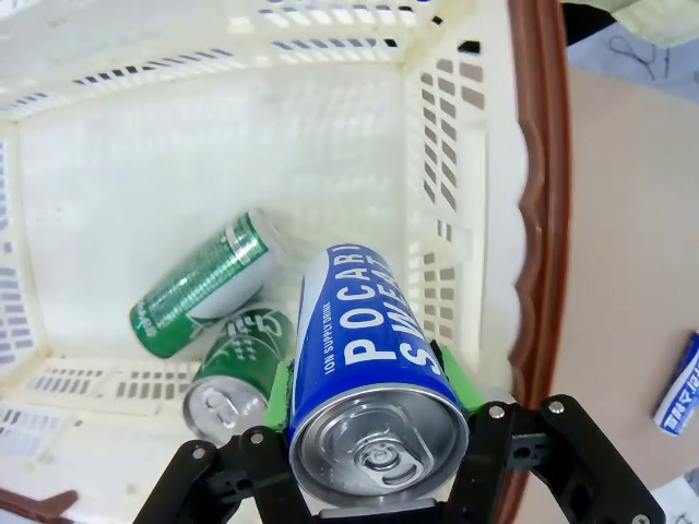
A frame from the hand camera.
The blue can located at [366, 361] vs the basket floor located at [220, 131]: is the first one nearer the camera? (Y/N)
Y
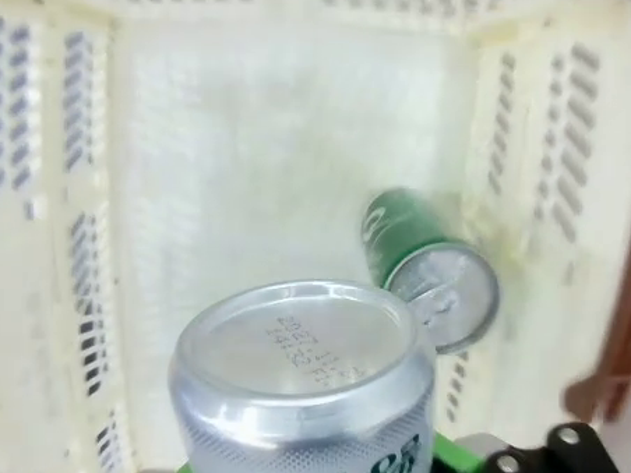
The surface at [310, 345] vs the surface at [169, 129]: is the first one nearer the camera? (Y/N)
Y
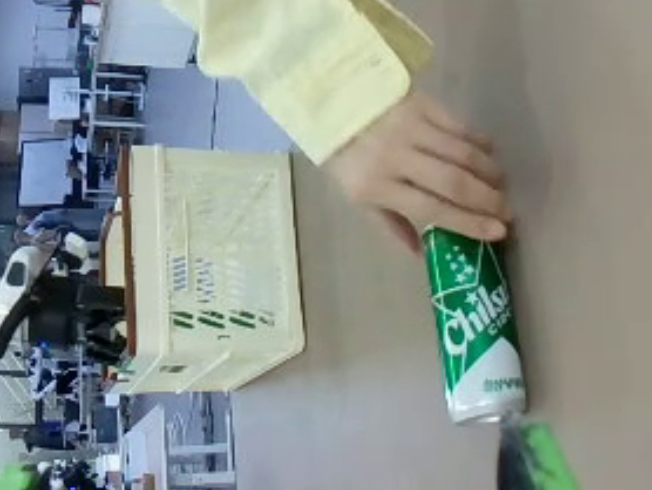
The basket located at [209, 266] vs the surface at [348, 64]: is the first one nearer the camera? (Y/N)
N
